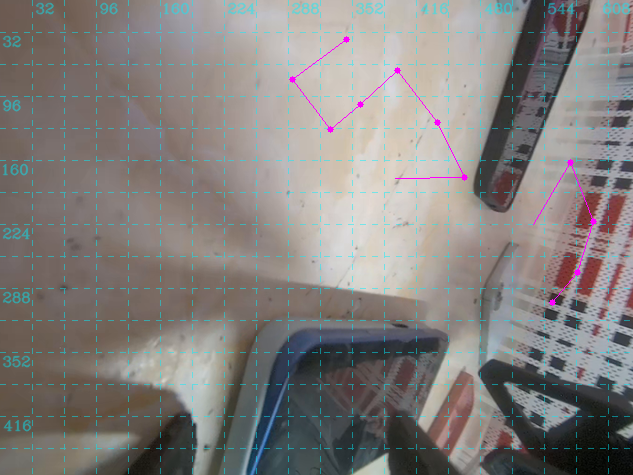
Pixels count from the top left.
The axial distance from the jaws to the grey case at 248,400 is 0.9 cm.
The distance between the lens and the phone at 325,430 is 11.9 cm.
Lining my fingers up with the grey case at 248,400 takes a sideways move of 1.3 cm left.
